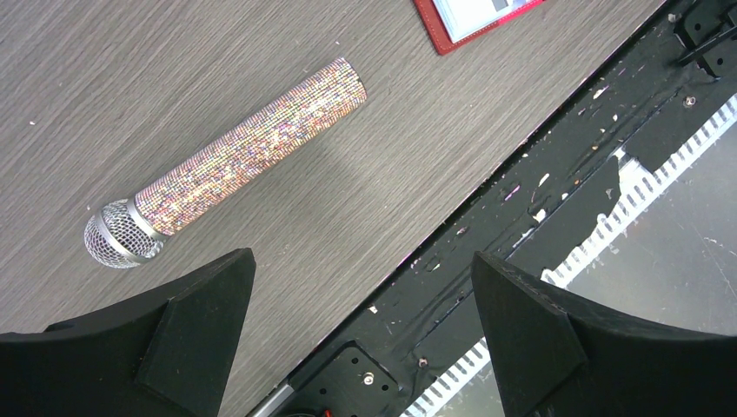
the glittery pink-brown microphone left-right offset from the fingertips: 3.6 inches to the left.
camera depth of the glittery pink-brown microphone: 10.5 inches.
lateral gap from the fingertips to the card holder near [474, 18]: 3.6 inches to the right.
fingertip plane to the card holder: 9.4 inches.
